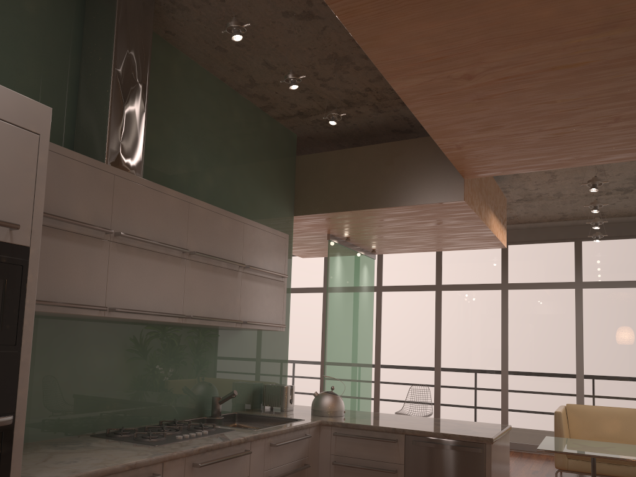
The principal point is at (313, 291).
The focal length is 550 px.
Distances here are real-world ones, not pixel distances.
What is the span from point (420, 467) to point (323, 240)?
3.17m

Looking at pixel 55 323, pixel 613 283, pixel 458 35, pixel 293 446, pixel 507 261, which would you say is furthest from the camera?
pixel 507 261

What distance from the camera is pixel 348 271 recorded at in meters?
6.23

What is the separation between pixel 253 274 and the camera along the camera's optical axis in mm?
3811

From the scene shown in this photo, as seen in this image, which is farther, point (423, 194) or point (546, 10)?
point (423, 194)

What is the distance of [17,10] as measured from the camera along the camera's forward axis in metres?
2.70

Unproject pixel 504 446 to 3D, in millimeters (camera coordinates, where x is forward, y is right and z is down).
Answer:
(3833, 1332, 1080)

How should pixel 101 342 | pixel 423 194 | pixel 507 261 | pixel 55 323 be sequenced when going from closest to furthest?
pixel 55 323
pixel 101 342
pixel 423 194
pixel 507 261

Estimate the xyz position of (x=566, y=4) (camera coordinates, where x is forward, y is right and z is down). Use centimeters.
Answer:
(215, 99, -113)

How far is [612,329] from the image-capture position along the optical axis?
25.1 ft

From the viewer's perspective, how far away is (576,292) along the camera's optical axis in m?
7.91

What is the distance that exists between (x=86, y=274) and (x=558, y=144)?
9.78 ft

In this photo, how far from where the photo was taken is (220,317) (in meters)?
3.46

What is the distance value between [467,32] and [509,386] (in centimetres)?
675

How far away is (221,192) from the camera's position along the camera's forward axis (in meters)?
4.12

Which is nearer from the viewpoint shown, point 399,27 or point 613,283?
point 399,27

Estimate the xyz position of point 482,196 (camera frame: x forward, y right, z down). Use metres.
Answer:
(5.04, 1.55, -0.88)

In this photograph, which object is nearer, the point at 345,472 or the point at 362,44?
the point at 362,44

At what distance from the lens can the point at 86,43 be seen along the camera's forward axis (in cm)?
297

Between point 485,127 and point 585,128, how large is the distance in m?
0.59

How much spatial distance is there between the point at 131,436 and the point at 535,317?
22.0 feet

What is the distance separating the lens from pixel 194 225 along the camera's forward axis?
10.7 ft

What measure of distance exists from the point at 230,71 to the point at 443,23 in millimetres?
2106
